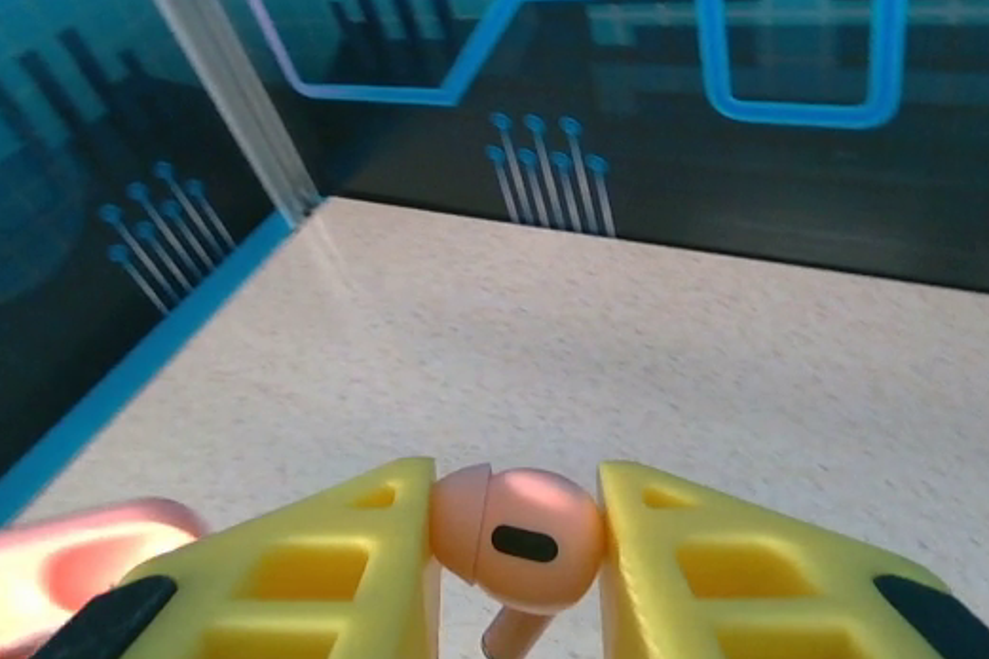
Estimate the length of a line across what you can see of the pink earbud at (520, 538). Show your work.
Real size ≈ 1.8 cm
Edges: (484, 465), (558, 613)
Apparent size = sqrt((558 - 484)^2 + (613 - 465)^2) = 165 px
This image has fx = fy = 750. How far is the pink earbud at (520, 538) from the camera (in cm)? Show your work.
Distance from the camera = focal length * real size / apparent size = 750 * 1.8 / 165 = 8.2 cm
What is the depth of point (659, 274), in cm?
67.0
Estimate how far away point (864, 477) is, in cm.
48.0
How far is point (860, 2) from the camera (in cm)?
47.6
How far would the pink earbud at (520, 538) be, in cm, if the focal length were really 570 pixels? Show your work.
Distance from the camera = focal length * real size / apparent size = 570 * 1.8 / 165 = 6.2 cm
